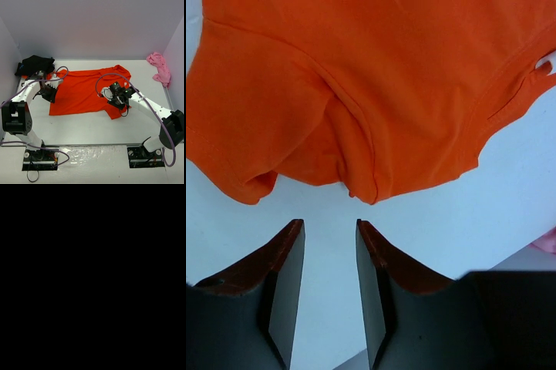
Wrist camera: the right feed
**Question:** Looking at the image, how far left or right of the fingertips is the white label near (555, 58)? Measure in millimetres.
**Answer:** Looks like 193 millimetres to the right.

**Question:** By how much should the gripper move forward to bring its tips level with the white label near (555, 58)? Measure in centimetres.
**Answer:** Roughly 16.9 centimetres ahead of the tips.

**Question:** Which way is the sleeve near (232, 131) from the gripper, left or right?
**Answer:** The answer is left.

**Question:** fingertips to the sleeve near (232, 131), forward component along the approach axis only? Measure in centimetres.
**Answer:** 6.8 centimetres in the pointing direction.

